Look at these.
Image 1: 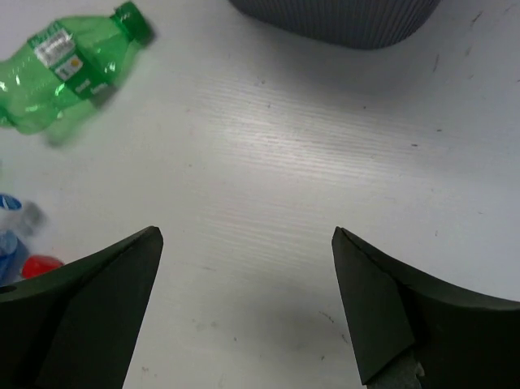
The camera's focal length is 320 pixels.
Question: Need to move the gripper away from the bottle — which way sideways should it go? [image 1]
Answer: right

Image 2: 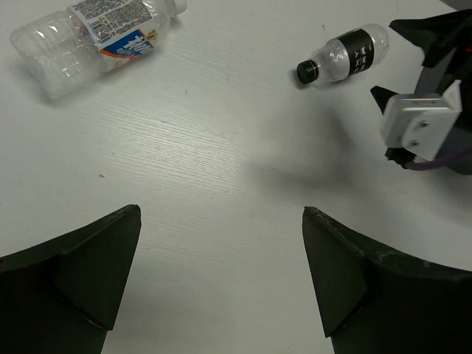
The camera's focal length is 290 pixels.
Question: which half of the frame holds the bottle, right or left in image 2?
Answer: right

